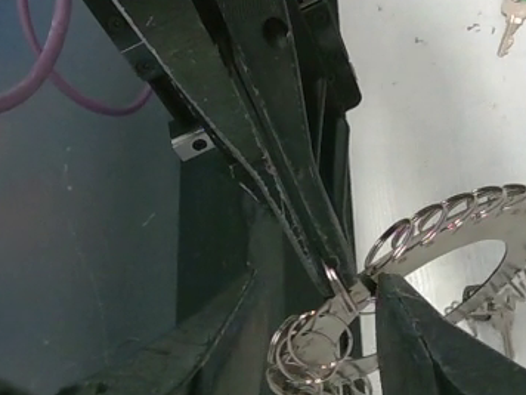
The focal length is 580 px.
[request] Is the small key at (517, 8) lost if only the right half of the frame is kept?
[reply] no
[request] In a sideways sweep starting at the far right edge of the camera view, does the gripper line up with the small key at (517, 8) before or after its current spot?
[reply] before
